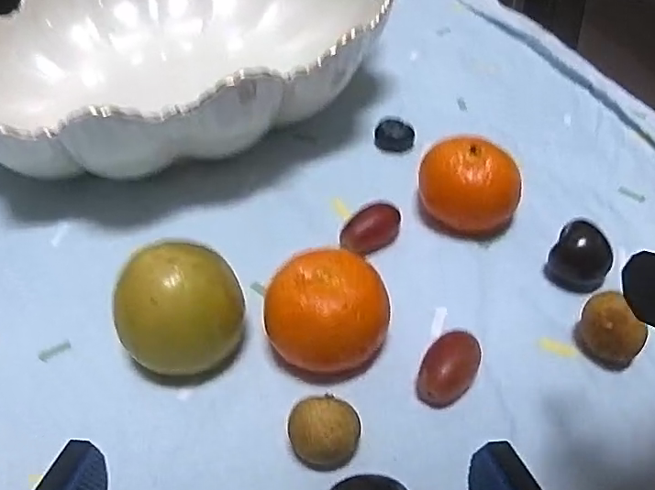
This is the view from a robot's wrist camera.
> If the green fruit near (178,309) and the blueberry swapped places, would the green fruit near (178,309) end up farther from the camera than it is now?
yes
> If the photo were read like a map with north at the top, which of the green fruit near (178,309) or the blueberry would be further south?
the green fruit
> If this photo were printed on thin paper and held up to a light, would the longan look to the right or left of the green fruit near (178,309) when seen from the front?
right
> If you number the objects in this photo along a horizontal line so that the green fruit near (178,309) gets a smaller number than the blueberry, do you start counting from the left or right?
left
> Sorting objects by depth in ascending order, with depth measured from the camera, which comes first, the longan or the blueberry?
the longan
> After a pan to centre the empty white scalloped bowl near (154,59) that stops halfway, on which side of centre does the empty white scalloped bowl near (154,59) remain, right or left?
left
